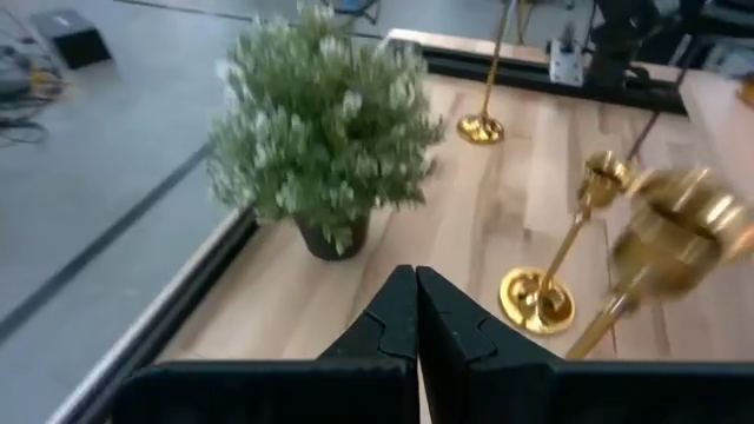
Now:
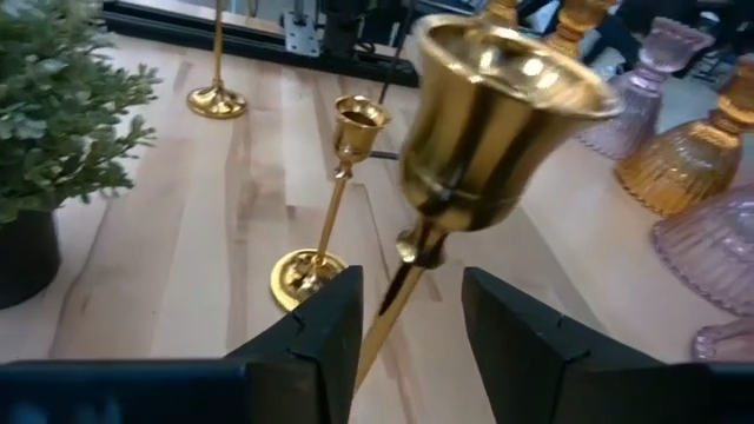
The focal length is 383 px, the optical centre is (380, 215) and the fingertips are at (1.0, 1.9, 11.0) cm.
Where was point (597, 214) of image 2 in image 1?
out of view
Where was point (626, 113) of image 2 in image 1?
out of view
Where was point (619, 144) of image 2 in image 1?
out of view
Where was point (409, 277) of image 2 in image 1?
[601, 319]
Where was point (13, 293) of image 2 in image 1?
[340, 252]
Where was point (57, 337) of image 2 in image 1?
[359, 287]
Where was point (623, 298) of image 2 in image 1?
out of view
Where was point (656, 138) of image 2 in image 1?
out of view
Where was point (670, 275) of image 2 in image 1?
out of view
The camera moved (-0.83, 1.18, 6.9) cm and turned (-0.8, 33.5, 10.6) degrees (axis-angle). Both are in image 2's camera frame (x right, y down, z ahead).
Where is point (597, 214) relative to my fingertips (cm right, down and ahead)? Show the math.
In image 1: out of view, so can't triangulate
Depth by eye ≈ 21.8 cm
Right of the camera ≈ 12.5 cm
Down from the camera ≈ 0.0 cm
From the fingertips = (right, down, depth) − fingertips = (12.5, 0.0, 21.8) − (1.0, 1.9, 11.0) = (11.5, -1.9, 10.8) cm
Between the fingers? no
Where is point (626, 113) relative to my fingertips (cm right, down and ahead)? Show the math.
In image 1: out of view, so can't triangulate
Depth by eye ≈ 28.7 cm
Right of the camera ≈ 18.7 cm
Down from the camera ≈ -7.8 cm
From the fingertips = (right, down, depth) − fingertips = (18.7, -7.8, 28.7) − (1.0, 1.9, 11.0) = (17.7, -9.7, 17.7) cm
Between the fingers? no
